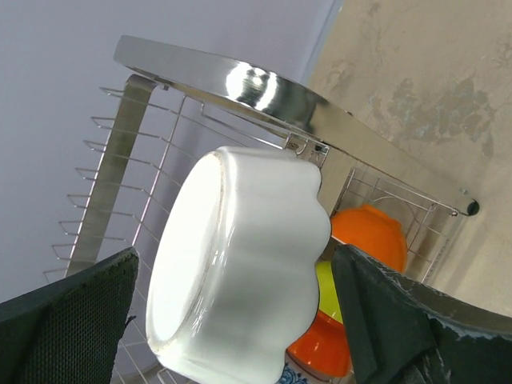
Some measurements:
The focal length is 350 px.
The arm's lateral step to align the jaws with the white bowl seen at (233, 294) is 3 millimeters left.
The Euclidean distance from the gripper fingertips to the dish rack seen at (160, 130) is 446 millimeters.
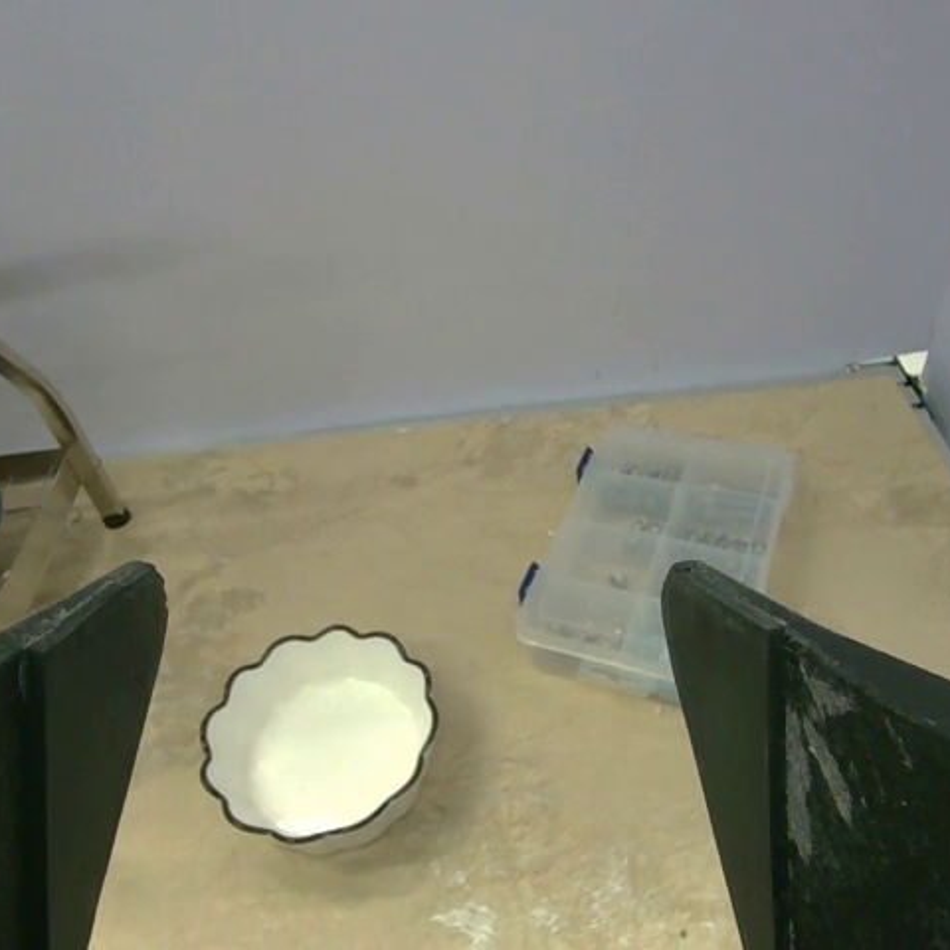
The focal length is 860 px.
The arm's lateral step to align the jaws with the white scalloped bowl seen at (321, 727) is 61 millimeters left.
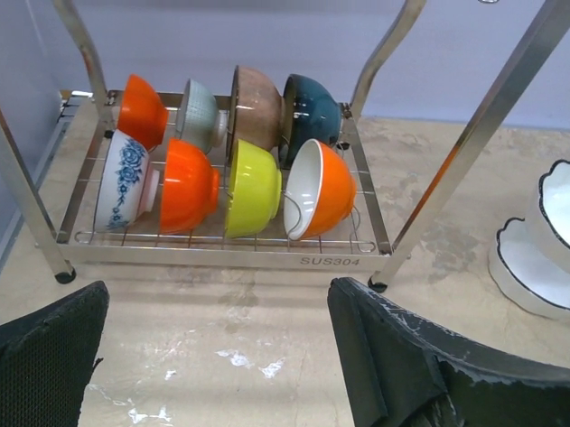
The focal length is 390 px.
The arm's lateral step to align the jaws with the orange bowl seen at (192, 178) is 47 millimeters left.
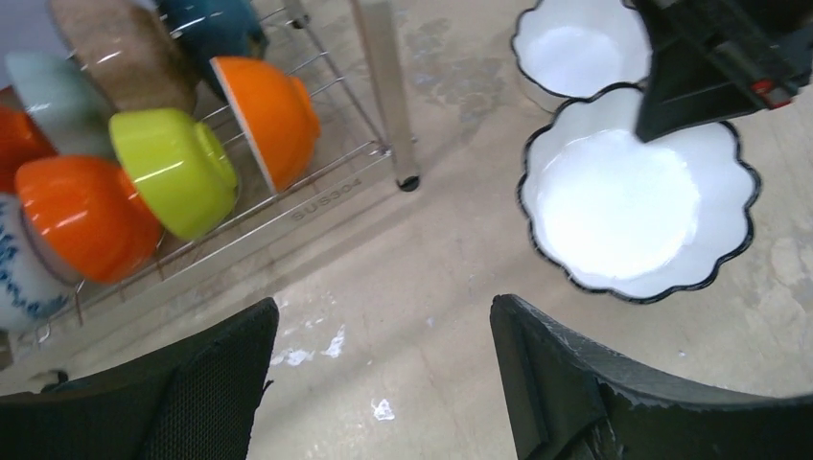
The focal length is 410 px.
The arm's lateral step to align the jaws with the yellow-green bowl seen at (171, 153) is 165 millimeters left.
